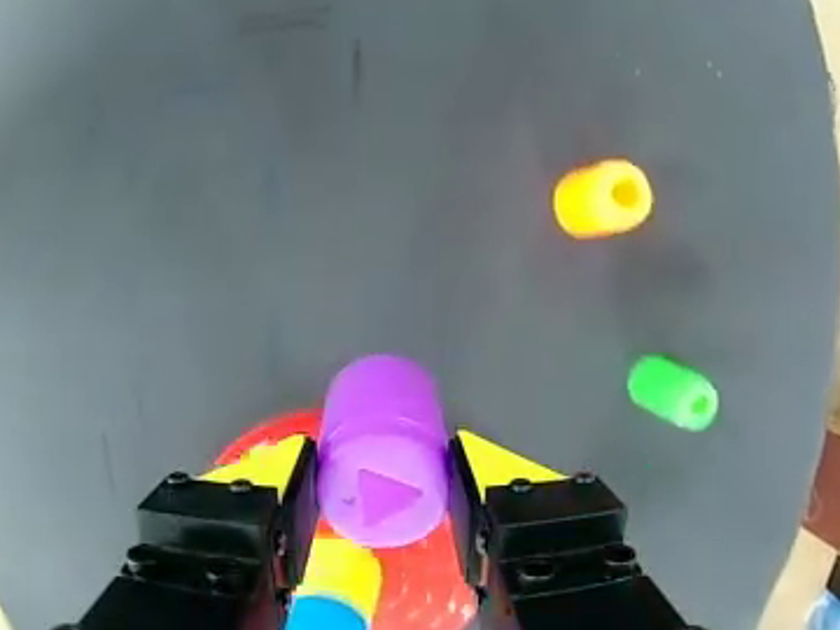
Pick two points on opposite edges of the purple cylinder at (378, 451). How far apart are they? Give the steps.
True span ≈ 2.7 cm
Opposite edges: (320, 451), (444, 451)
Span in pixels = 444 - 320 = 124 px
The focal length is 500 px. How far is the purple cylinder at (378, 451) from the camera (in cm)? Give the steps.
Depth = focal length × true span / span in pixels = 500 × 2.7 / 124 = 10.9 cm
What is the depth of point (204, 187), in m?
0.247
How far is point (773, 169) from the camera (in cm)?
23.7
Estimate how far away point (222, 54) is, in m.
0.245
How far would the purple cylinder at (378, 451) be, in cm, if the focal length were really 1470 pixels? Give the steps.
Depth = focal length × true span / span in pixels = 1470 × 2.7 / 124 = 32.0 cm
